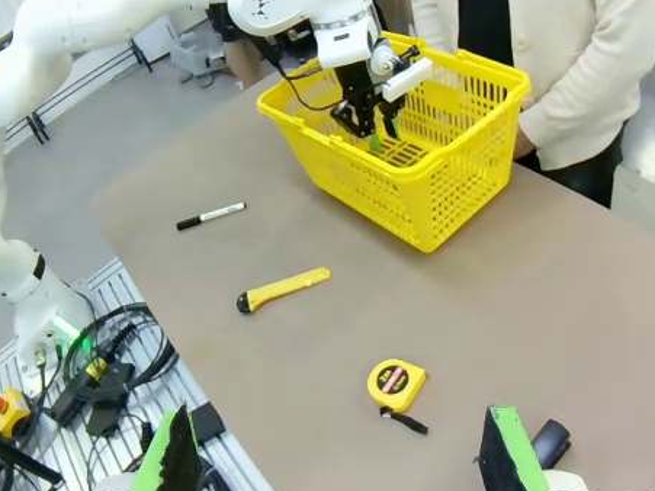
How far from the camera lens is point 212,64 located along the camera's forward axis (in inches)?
136.18

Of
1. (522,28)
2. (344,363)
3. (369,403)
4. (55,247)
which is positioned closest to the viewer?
(369,403)

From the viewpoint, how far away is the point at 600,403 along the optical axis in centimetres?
52.3

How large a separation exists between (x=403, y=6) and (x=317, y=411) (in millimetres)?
2479

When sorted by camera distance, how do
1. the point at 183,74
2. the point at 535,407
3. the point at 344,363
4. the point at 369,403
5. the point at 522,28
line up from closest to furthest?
the point at 535,407 → the point at 369,403 → the point at 344,363 → the point at 522,28 → the point at 183,74

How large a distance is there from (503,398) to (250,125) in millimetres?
807

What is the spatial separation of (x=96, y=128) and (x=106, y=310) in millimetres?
2989

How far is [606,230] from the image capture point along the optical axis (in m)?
0.671

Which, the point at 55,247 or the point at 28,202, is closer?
the point at 55,247

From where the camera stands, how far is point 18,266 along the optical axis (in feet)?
2.923

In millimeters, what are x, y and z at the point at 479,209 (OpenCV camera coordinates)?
(227, -54, 762)

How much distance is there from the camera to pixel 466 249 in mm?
726

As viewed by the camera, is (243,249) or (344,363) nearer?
(344,363)

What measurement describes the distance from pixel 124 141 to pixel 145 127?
177 mm

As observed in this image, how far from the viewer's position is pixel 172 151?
45.63 inches

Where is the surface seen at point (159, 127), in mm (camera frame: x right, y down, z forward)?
(-1098, -774, 3259)

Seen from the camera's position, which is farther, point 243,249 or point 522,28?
point 243,249

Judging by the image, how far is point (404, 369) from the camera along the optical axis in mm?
606

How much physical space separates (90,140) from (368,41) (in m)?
3.392

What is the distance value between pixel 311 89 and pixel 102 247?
2062mm

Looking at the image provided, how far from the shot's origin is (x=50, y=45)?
61.9cm

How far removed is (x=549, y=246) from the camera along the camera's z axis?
0.686 metres

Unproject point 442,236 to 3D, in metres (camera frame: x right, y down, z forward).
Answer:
(0.160, -0.013, 0.722)
